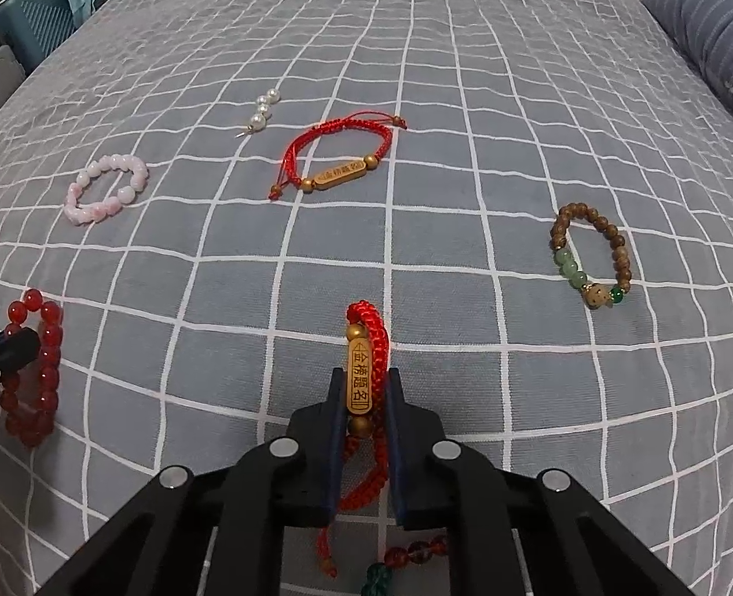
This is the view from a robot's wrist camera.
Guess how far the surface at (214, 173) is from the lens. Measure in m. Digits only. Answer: 0.198
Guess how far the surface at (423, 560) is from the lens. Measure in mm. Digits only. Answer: 110
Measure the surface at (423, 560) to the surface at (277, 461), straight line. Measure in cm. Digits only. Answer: 8.6
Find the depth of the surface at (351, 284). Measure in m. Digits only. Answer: 0.159
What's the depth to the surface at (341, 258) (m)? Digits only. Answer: 0.165
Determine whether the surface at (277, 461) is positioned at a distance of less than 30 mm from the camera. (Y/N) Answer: N.
